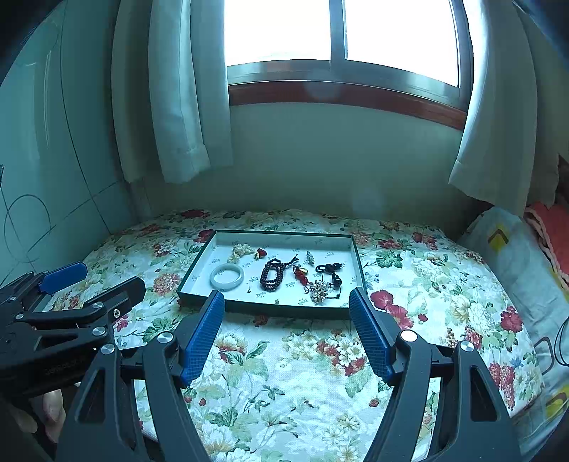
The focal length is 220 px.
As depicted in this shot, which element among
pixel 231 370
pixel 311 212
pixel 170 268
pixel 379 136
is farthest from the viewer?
pixel 311 212

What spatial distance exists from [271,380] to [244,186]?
599 millimetres

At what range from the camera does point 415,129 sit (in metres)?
0.543

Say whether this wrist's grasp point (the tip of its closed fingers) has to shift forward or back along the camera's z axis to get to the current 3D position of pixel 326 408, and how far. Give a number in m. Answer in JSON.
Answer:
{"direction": "forward", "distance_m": 0.084}

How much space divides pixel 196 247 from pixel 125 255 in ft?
0.751

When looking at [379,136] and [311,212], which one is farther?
[311,212]

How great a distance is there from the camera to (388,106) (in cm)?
52.2

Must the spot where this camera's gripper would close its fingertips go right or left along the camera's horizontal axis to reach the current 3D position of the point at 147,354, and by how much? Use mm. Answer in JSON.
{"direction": "left", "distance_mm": 55}

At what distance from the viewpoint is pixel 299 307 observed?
32.3 centimetres

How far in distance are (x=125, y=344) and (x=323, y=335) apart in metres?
0.347

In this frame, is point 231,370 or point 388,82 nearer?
point 231,370

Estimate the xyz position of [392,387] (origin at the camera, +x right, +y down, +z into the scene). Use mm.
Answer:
(148, 210, 226)

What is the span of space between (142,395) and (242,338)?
194 mm

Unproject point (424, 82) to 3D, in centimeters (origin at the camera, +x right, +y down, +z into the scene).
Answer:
(49.5, -56.1, 51.5)

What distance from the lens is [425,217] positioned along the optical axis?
67.9cm

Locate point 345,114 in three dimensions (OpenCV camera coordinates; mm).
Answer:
(175, -370, 561)

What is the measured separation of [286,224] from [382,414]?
50.8 cm

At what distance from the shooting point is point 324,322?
0.336 m

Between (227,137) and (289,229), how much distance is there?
32.8cm

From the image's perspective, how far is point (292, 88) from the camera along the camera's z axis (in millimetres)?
536

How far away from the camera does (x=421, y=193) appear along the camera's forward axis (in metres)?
0.641

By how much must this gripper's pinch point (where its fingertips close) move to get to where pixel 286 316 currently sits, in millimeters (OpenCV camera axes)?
(-3, 93, 215)

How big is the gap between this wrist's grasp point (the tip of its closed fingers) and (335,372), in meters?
0.212

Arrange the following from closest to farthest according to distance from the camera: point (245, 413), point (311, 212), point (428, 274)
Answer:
1. point (245, 413)
2. point (428, 274)
3. point (311, 212)

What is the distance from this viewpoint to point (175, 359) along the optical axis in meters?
0.068

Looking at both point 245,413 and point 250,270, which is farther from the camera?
point 250,270

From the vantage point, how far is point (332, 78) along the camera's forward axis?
578mm
